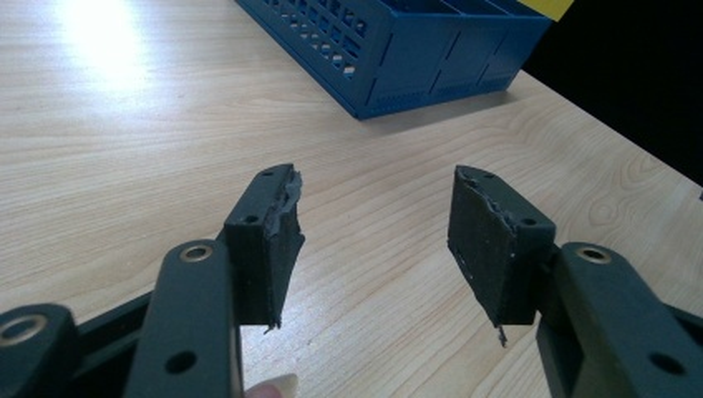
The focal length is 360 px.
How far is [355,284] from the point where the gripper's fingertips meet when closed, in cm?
10.1

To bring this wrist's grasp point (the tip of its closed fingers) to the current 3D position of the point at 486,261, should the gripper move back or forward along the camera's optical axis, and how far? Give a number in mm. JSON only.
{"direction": "back", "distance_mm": 19}

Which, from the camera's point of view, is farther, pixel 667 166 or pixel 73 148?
pixel 667 166

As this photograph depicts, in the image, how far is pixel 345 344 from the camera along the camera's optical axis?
0.171 meters

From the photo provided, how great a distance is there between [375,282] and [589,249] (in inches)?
5.39

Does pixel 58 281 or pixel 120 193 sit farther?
pixel 120 193

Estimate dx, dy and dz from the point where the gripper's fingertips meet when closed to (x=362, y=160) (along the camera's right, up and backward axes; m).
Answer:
(0.003, 0.025, -0.162)

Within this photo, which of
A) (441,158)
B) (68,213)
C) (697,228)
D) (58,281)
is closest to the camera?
(58,281)

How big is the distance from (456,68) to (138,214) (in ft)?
0.958

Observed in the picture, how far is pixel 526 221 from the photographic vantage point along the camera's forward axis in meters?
0.079

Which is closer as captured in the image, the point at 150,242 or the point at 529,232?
the point at 529,232

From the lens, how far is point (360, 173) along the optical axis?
260 millimetres

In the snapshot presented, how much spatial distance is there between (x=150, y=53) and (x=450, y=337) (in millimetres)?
303

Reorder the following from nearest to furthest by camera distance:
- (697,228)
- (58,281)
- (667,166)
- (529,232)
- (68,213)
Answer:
(529,232), (58,281), (68,213), (697,228), (667,166)

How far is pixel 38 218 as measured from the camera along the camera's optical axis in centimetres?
17.1

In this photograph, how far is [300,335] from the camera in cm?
16.8

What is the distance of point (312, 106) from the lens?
301 mm

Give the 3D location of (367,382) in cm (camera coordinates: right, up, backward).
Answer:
(0.7, -8.3, -16.2)

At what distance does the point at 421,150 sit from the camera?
0.301m

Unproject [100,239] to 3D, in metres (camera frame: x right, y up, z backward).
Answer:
(-0.121, -0.020, -0.173)

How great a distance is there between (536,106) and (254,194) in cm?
43.6

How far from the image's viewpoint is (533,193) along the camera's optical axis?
30.3 cm

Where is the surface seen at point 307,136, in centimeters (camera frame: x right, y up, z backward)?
(-3.3, 4.7, -27.2)

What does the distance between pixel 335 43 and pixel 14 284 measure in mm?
258

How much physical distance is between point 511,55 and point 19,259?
434mm

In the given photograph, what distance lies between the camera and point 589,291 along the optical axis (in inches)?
2.42

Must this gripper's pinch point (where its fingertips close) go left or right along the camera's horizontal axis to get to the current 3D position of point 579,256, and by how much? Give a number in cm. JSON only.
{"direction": "right", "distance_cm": 4.0}
